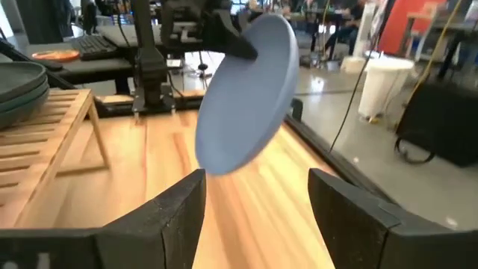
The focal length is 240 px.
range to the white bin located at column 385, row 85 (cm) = 262.8
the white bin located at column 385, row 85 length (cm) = 75.2
